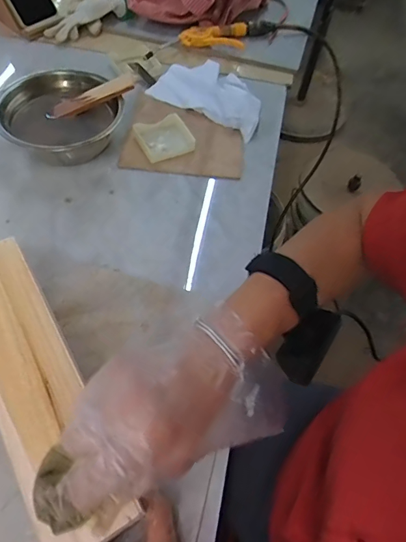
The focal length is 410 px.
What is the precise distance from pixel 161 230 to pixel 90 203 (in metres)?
0.106

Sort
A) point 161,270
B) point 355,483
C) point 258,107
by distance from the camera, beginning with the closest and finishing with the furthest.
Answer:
point 355,483 → point 161,270 → point 258,107

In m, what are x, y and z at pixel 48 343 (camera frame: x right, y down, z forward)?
(-0.126, 0.059, 0.339)

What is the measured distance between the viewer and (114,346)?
0.450 metres

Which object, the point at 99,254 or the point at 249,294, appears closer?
the point at 249,294

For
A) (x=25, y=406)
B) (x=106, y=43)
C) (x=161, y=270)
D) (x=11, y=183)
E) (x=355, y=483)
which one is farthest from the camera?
(x=106, y=43)

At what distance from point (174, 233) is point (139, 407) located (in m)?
0.329

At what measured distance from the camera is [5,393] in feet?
1.043

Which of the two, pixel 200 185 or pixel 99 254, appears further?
pixel 200 185

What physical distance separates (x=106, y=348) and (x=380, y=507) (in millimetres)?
293

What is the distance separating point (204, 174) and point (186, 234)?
0.385 ft

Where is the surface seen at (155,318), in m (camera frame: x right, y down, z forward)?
(-0.054, 0.053, 0.468)

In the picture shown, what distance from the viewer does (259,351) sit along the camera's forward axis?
0.962ft

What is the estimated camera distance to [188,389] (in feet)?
0.861

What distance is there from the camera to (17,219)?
1.803 feet

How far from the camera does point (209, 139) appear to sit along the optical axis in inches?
25.30

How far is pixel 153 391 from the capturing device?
0.850 ft

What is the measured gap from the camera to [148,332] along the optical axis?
0.458 metres

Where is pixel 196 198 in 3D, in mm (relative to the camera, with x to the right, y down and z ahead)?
(-10, -104, 585)

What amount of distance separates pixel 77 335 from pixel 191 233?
19.6cm

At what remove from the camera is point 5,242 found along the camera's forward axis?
1.278 ft

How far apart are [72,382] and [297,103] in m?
1.876
